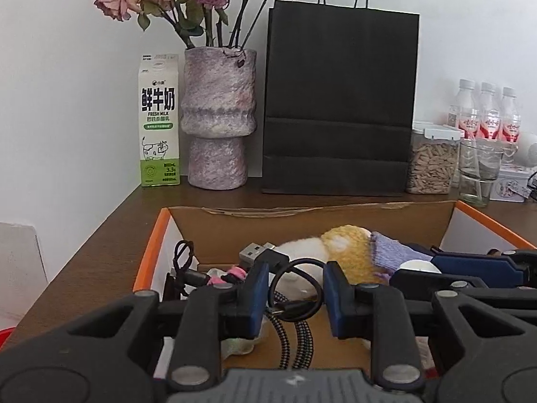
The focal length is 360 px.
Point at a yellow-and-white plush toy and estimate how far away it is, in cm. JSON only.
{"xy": [343, 245], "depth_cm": 31.5}
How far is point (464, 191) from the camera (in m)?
0.62
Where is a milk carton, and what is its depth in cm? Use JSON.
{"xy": [159, 121], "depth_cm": 58.4}
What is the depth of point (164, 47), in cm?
63.8
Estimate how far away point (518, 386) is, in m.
0.05
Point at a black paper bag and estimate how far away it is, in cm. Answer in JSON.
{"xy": [340, 100], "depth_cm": 58.8}
